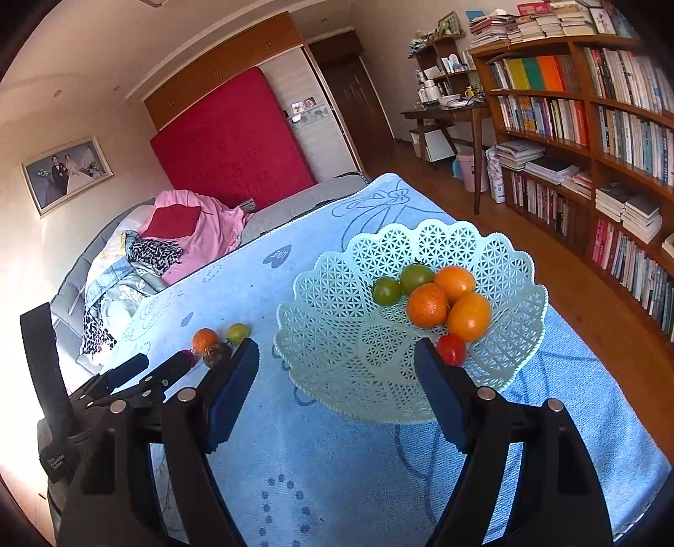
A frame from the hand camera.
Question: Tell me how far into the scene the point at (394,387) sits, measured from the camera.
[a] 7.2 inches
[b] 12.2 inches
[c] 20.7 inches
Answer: a

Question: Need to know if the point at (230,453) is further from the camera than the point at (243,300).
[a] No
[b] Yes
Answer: a

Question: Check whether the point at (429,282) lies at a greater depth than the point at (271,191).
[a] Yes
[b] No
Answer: b

